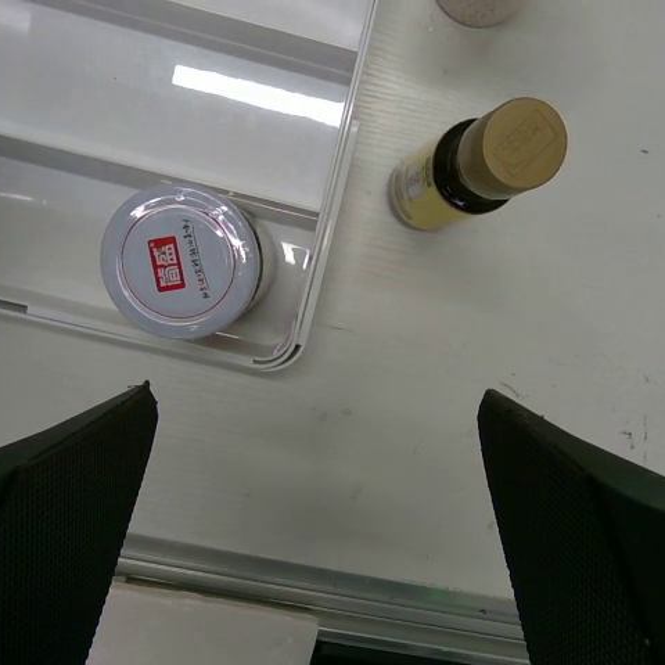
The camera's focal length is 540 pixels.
Centering the tool tip on the jar near (189, 263) calls for a sideways translation of 5.2 centimetres to the left.
Weighing the bottle near (493, 158) against the tray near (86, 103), the one closer to the hand is the bottle.
The remaining forward travel before the fingers are even with the jar near (189, 263) is 7.5 centimetres.
